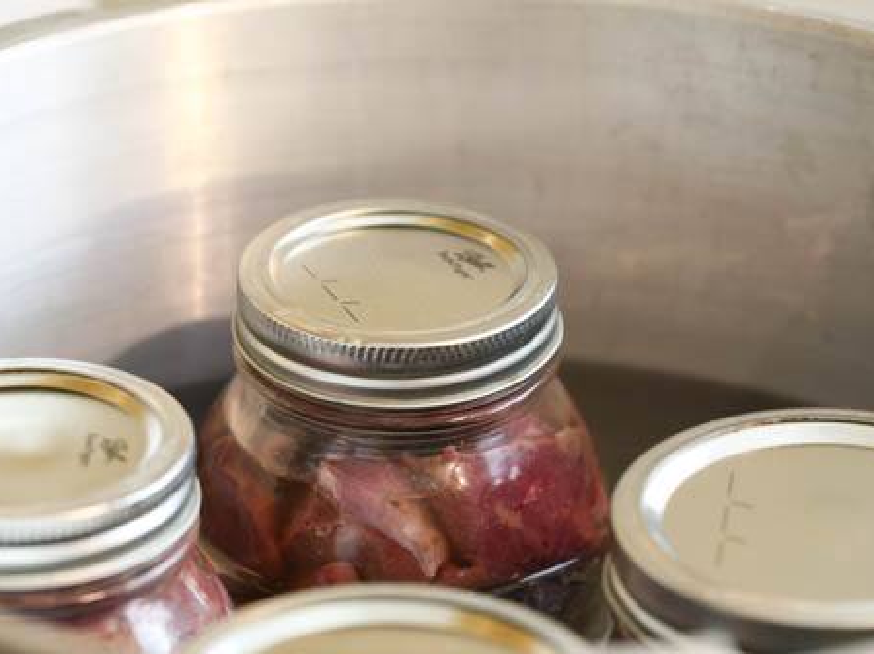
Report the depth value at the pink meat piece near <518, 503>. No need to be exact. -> about 55 cm
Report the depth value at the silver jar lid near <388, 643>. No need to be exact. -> about 47 cm
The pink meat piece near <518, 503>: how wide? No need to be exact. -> about 3 cm
